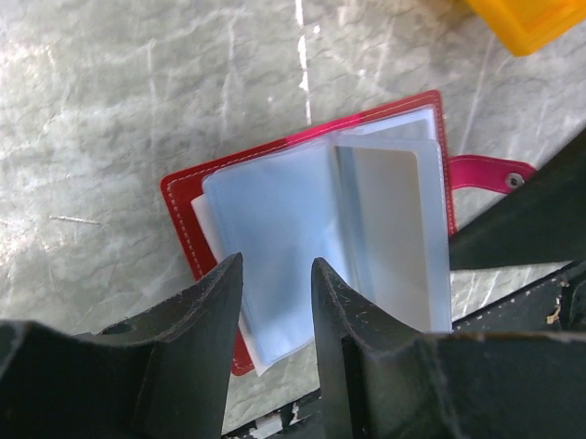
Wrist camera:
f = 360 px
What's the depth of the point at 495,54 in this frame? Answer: 22.4cm
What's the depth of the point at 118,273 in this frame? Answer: 14.7cm
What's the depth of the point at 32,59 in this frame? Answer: 11.9cm
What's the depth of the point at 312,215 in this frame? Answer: 17.4cm
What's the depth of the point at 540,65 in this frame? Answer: 24.7cm
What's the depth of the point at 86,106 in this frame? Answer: 12.9cm
